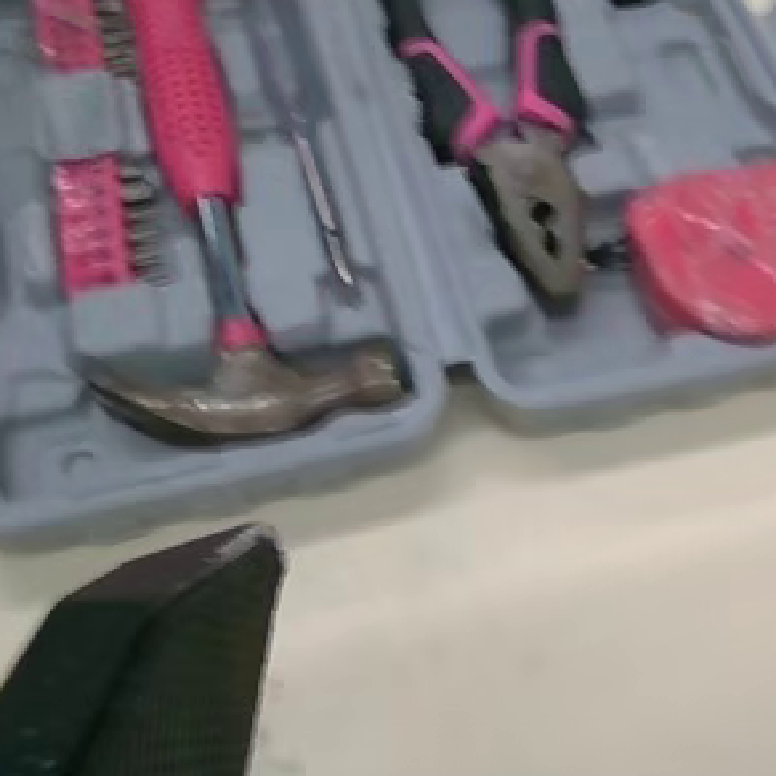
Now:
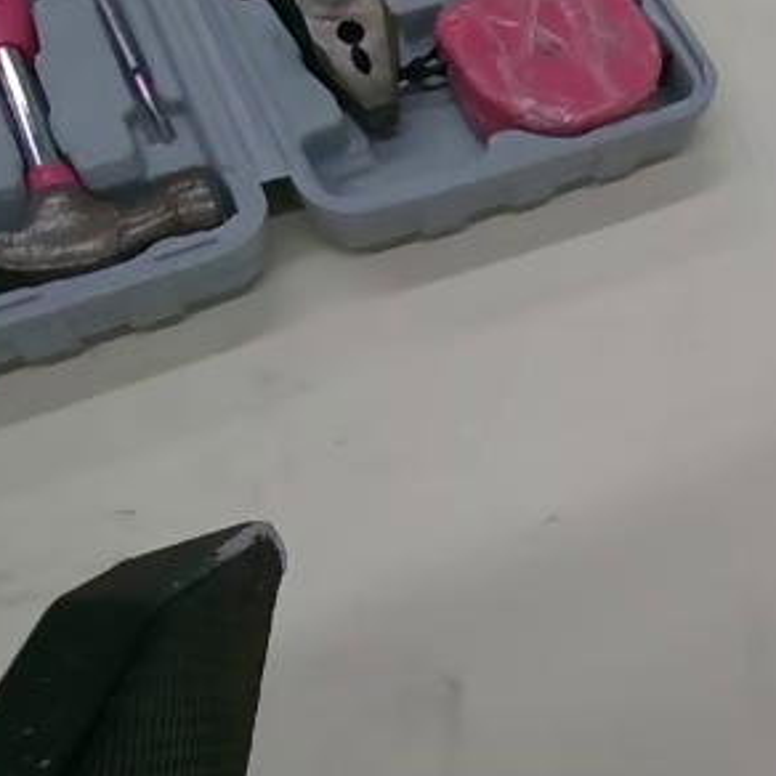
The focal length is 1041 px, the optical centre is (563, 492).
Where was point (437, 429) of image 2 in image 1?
[587, 632]
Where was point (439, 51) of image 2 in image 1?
[629, 241]
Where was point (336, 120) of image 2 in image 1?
[520, 303]
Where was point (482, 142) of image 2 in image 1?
[662, 339]
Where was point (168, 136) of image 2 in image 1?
[356, 302]
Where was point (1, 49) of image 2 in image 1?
[207, 198]
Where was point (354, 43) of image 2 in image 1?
[545, 225]
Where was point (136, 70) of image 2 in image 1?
[332, 231]
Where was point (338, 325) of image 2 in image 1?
[499, 509]
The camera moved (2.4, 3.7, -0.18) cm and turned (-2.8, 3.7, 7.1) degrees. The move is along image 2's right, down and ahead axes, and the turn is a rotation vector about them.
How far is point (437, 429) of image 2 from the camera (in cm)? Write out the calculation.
Match in image 1: (587, 632)
Lens distortion: small
Corrected for the turn = (587, 632) rotated by (2.8, -3.7, -7.1) degrees = (534, 581)
Shift in y = 581 - 429 = 152 px
Pixels from centre = 581 - 492 = 89 px
Depth = (focal length * move down - pixels from centre * move ahead) / shift = (1041 * 3.7 - 89 * (-0.18)) / 152 = (3851.7 - (-16.02)) / 152 = 3867.72 / 152 = 25.4 cm
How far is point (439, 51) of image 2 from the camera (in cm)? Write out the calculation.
Match in image 1: (629, 241)
Lens distortion: small
Corrected for the turn = (629, 241) rotated by (2.8, -3.7, -7.1) degrees = (527, 185)
Shift in y = 185 - 51 = 134 px
Pixels from centre = 185 - 492 = -307 px
Depth = (focal length * move down - pixels from centre * move ahead) / shift = (1041 * 3.7 - (-307) * (-0.18)) / 134 = (3851.7 - 55.26) / 134 = 3796.44 / 134 = 28.3 cm
